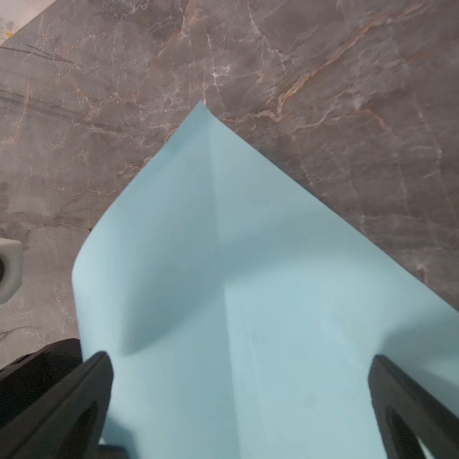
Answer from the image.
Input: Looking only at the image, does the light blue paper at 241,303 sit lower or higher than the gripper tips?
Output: higher
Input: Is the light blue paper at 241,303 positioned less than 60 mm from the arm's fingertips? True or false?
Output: true
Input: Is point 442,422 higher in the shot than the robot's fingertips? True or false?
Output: false
